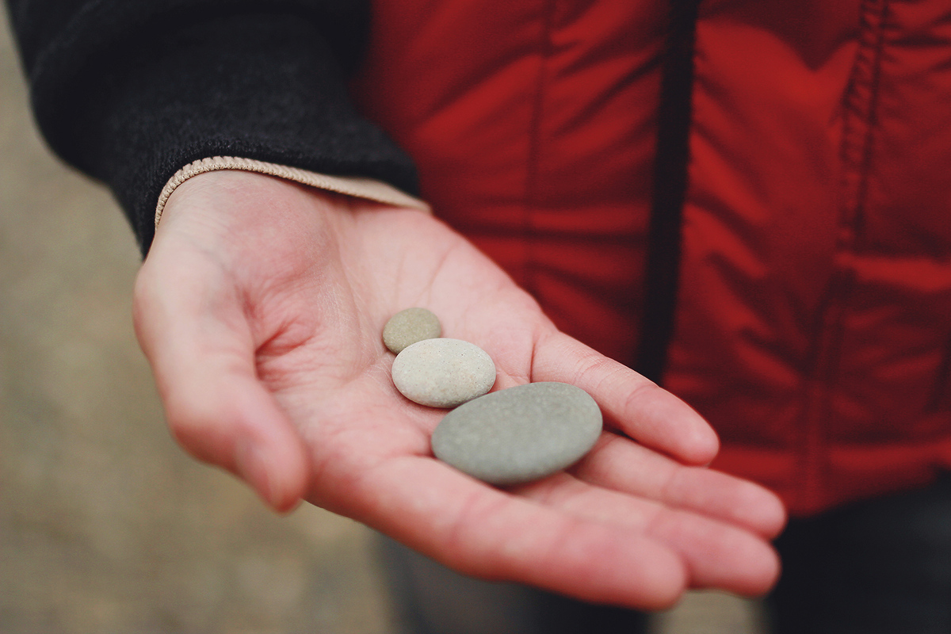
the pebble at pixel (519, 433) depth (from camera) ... 17.7 centimeters.
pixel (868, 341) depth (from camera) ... 21.4 centimeters.
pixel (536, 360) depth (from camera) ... 20.6 centimeters.
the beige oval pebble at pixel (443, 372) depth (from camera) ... 19.7 centimeters.
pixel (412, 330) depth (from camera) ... 21.2 centimeters.
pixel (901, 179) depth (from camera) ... 19.6 centimeters.
